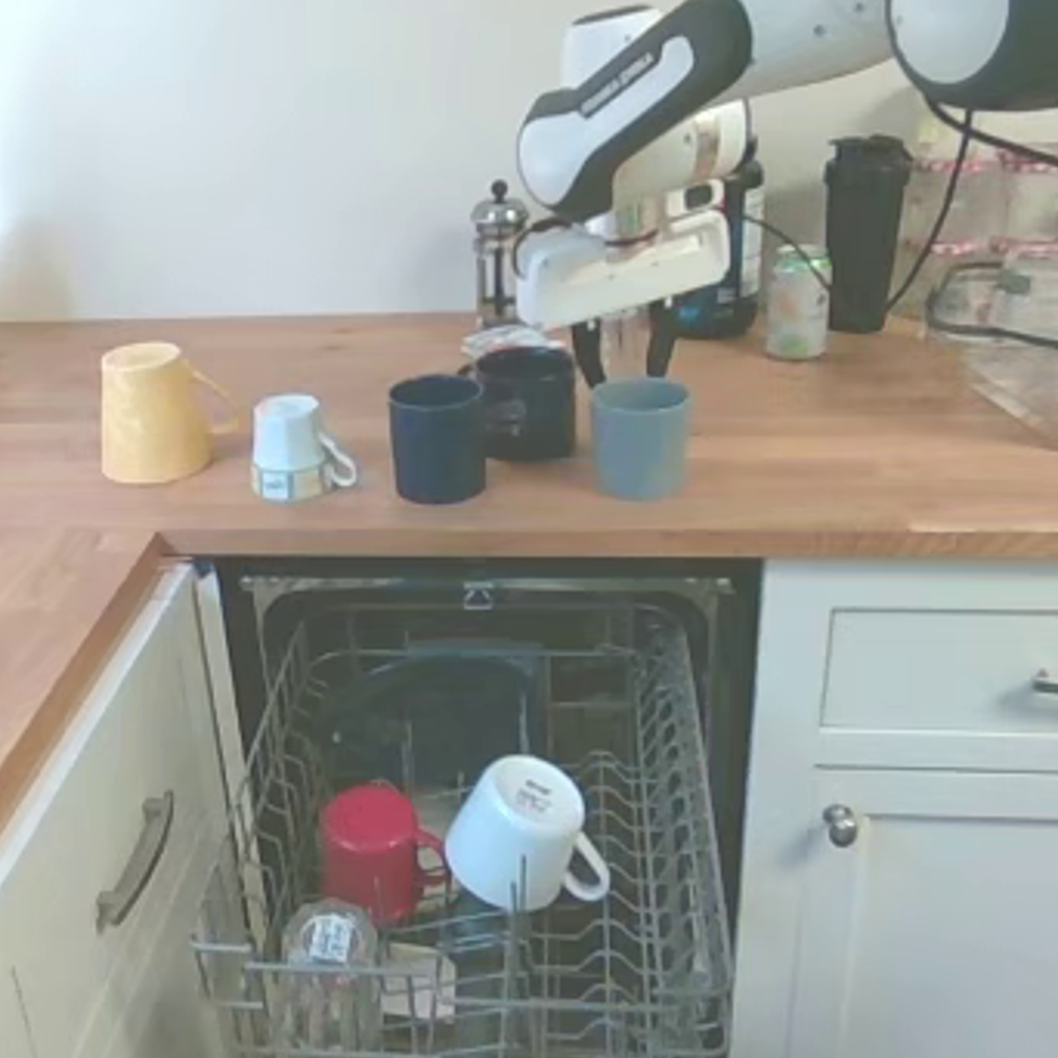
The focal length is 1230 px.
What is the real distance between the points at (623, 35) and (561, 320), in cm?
24.2
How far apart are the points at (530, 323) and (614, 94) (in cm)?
27.8
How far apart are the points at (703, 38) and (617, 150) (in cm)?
11.0
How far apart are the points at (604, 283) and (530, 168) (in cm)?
19.1
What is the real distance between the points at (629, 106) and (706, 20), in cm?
8.7
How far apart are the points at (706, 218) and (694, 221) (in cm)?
1.3
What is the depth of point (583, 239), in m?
1.05
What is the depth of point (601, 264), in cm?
106.8
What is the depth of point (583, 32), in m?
0.97
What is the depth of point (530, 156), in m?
0.91
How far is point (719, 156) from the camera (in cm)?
92.2
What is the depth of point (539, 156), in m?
0.90
